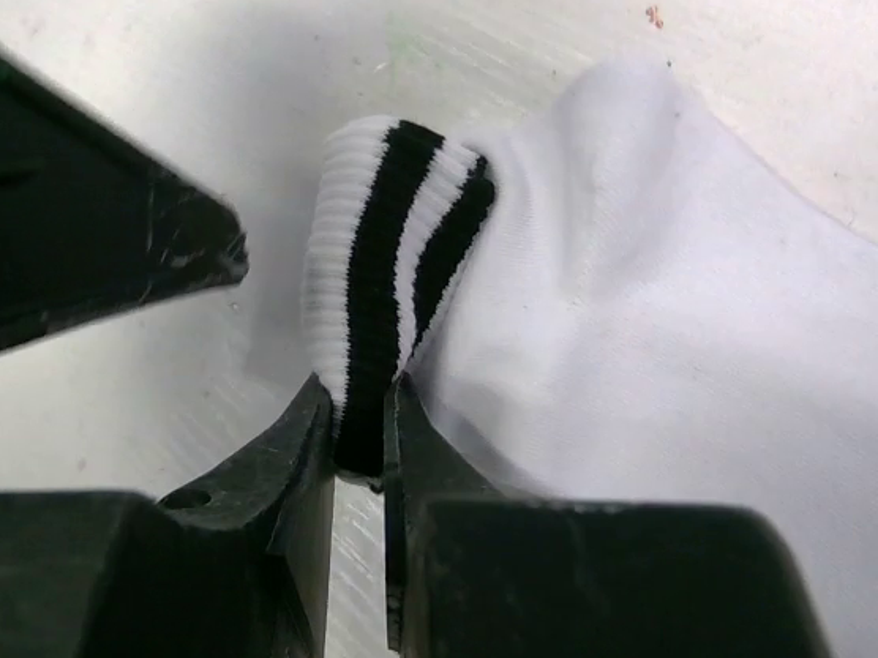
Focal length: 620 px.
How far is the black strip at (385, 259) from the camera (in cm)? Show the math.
True span ~ 7.5 cm
Endpoints: (346, 470), (410, 124)
Span in pixels = sqrt((410 - 346)**2 + (470 - 124)**2) = 352 px
Distance from the camera = focal length * true span / span in pixels = 620 * 7.5 / 352 = 13.2 cm
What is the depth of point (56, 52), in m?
0.223
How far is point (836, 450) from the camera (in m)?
0.121
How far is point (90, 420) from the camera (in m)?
0.198
